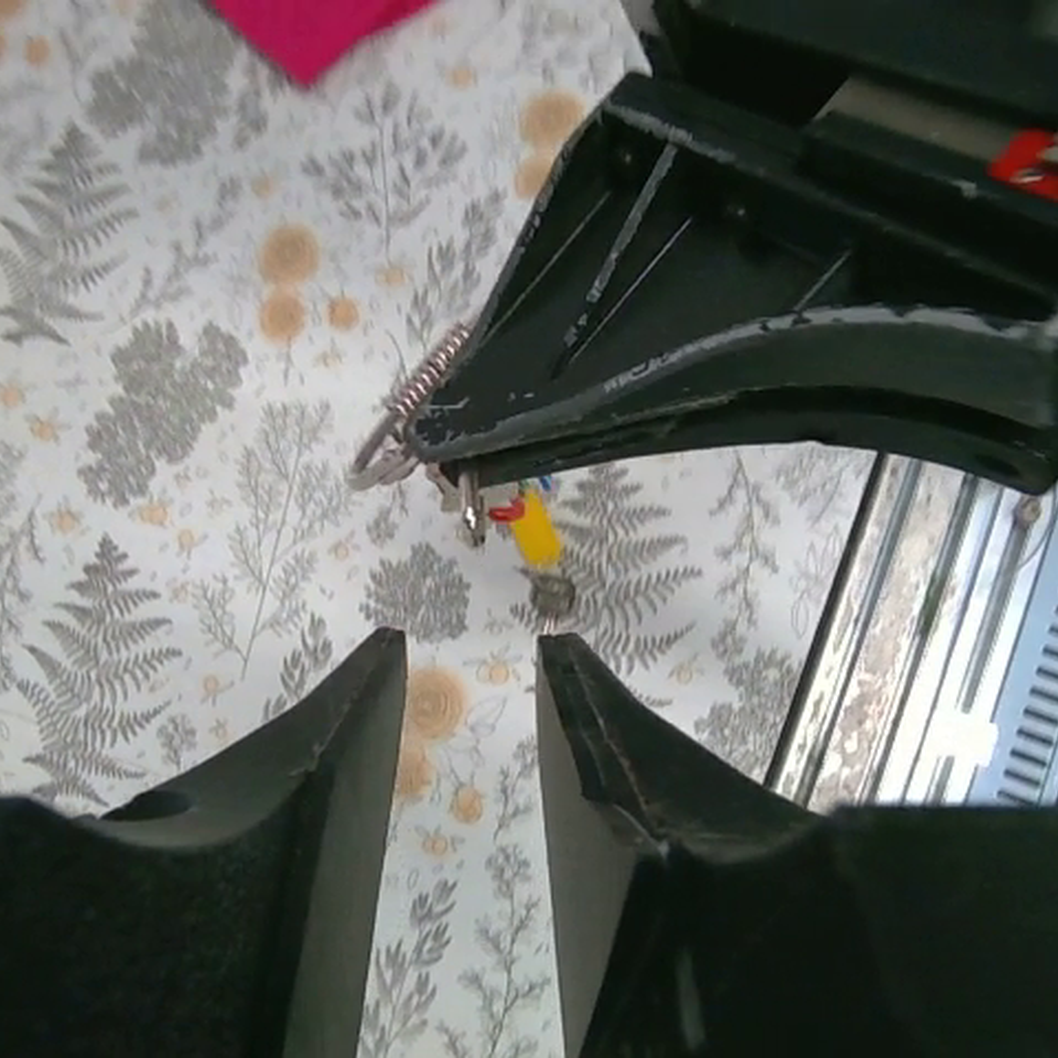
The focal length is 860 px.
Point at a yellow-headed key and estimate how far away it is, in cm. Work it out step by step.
Location: (541, 549)
Edges: (523, 508), (548, 564)
Span in the image = √((548 − 523)² + (564 − 508)²) = 61 px
Real span ≈ 3.4 cm
Distance from the camera = focal length × real span ÷ span in the image = 860 × 3.4 ÷ 61 = 47.9 cm
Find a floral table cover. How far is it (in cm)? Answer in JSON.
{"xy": [120, 281], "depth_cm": 54.2}
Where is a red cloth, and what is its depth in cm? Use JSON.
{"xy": [300, 34], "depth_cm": 54.2}
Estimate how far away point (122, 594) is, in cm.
50.7
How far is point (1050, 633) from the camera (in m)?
0.44
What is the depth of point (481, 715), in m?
0.47
